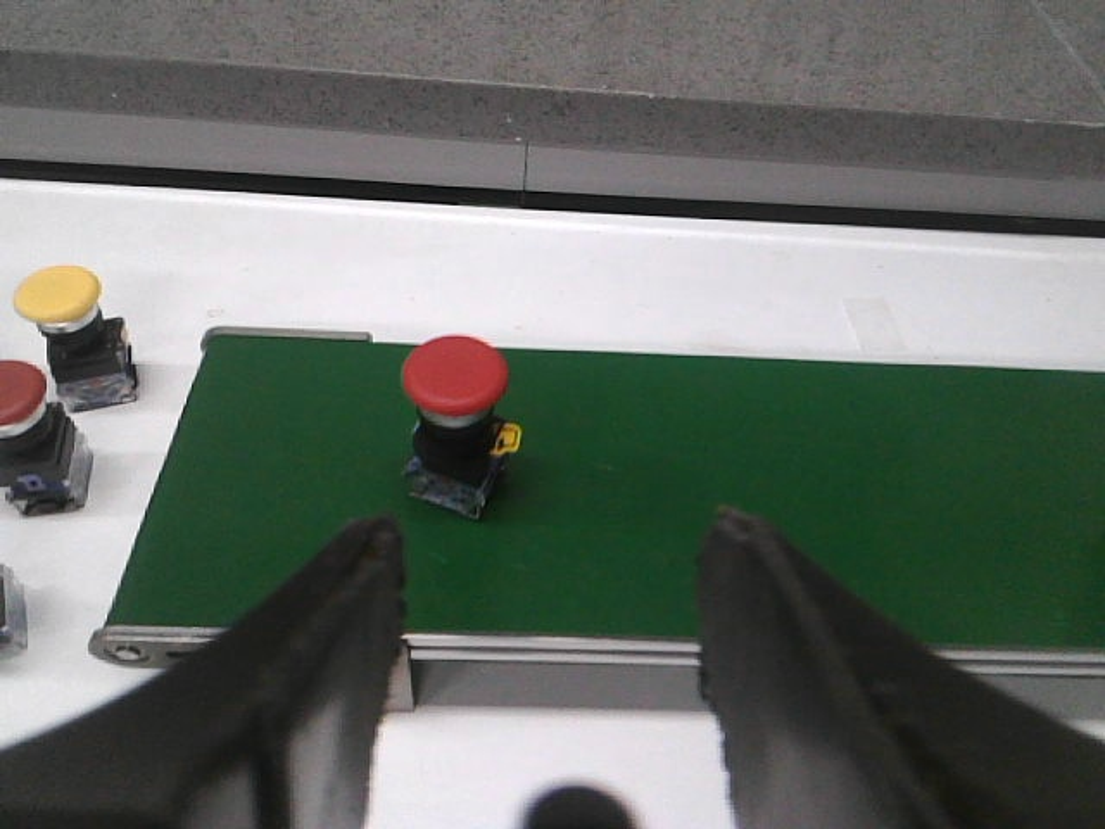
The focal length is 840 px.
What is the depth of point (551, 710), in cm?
37.1
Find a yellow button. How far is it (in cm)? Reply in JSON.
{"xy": [59, 294], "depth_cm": 40.4}
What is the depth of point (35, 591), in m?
0.386
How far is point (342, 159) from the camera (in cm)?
56.8
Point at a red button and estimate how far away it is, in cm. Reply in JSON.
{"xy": [454, 375], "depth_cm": 31.4}
